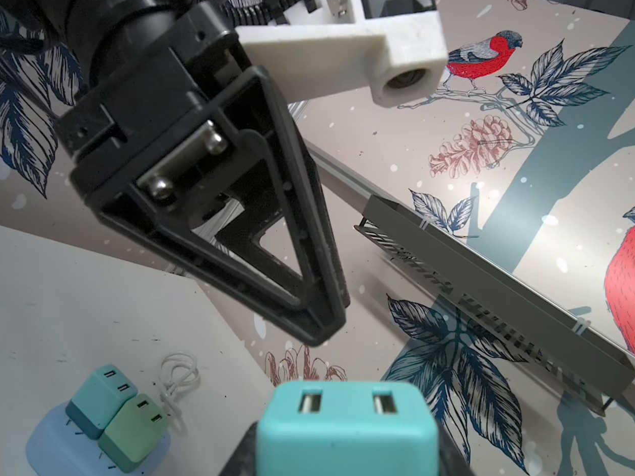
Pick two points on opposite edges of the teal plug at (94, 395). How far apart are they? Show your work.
Physical size ≈ 4.0 cm
Opposite edges: (82, 385), (116, 414)
Size in the image = √((116 - 82)² + (414 - 385)²) = 45 px
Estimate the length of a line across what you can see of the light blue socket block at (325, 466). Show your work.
Physical size ≈ 3.9 cm
Opposite edges: (256, 466), (438, 466)
Size in the image = 438 - 256 = 182 px
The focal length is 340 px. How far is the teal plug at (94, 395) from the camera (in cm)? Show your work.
Distance from the camera = focal length · physical size / size in the image = 340 · 4.0 / 45 = 30.2 cm
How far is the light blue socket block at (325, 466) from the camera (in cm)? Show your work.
Distance from the camera = focal length · physical size / size in the image = 340 · 3.9 / 182 = 7.3 cm
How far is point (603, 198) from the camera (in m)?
0.578
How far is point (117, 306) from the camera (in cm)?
55.2
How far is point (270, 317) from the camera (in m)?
0.111
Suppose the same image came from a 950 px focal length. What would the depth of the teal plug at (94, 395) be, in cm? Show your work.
Distance from the camera = focal length · physical size / size in the image = 950 · 4.0 / 45 = 84.4 cm
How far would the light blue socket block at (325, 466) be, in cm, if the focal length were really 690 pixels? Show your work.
Distance from the camera = focal length · physical size / size in the image = 690 · 3.9 / 182 = 14.8 cm
